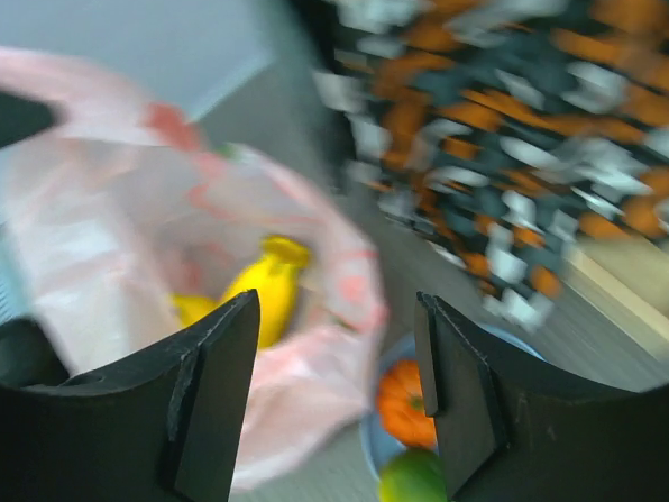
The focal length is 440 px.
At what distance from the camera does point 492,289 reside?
465mm

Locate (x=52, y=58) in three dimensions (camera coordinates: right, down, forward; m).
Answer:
(-0.169, -0.115, 0.265)

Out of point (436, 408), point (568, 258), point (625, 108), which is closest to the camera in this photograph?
point (436, 408)

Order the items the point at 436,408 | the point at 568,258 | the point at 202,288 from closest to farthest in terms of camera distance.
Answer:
1. the point at 436,408
2. the point at 568,258
3. the point at 202,288

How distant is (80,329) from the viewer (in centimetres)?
35.6

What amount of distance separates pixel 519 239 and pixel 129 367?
425 mm

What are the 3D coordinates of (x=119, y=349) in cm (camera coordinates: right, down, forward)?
(-16.6, 7.7, 34.2)

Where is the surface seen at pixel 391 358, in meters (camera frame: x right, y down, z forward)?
(0.058, 0.110, 0.446)

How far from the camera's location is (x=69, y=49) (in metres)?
0.561

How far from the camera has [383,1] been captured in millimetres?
265

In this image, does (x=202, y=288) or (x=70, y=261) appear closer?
(x=70, y=261)

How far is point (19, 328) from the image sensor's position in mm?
455

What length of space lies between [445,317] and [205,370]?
0.062 meters

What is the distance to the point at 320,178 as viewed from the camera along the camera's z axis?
572 millimetres

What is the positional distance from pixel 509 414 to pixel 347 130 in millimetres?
377

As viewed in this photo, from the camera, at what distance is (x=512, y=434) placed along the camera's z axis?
67 mm

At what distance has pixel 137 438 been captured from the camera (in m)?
0.065

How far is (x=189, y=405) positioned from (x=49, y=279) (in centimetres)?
33.0

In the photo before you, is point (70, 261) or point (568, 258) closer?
point (70, 261)

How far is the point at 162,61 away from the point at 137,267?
0.417 metres

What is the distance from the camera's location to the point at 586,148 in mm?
332

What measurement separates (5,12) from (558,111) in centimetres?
58.6

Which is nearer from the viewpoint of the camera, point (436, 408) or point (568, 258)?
point (436, 408)
